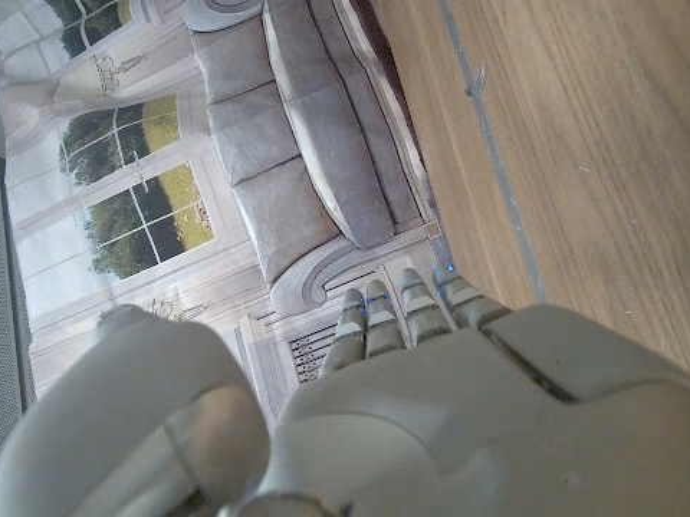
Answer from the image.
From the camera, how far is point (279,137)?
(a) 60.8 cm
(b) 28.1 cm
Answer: (a) 60.8 cm
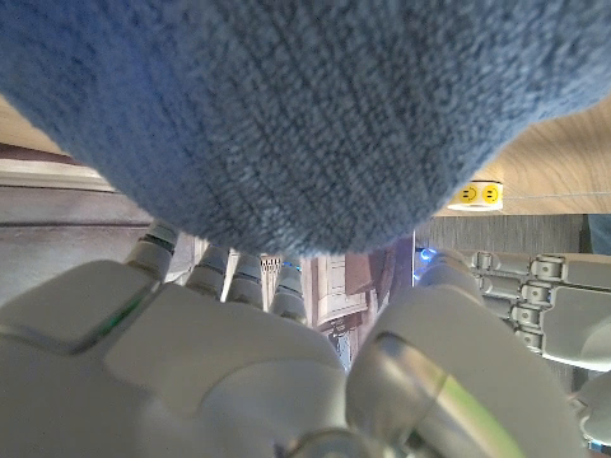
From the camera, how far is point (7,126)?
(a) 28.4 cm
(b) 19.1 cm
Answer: (a) 28.4 cm
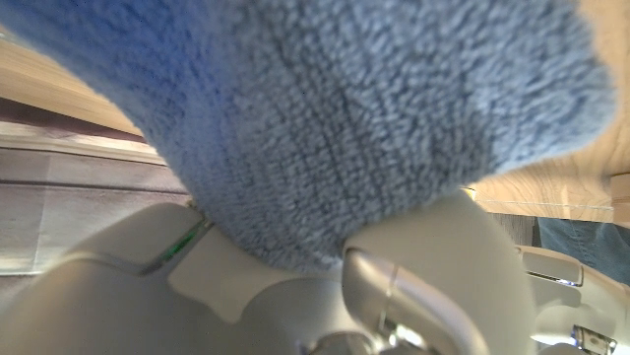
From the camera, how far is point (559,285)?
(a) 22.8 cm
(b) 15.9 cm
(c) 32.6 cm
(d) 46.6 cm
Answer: (a) 22.8 cm
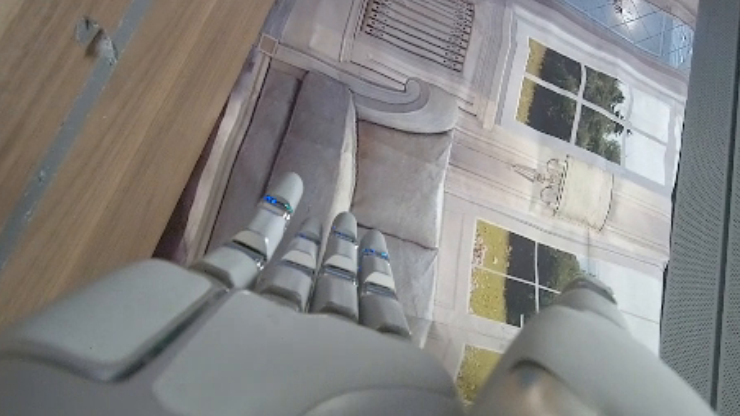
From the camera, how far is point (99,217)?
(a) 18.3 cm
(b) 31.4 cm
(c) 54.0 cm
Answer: (b) 31.4 cm
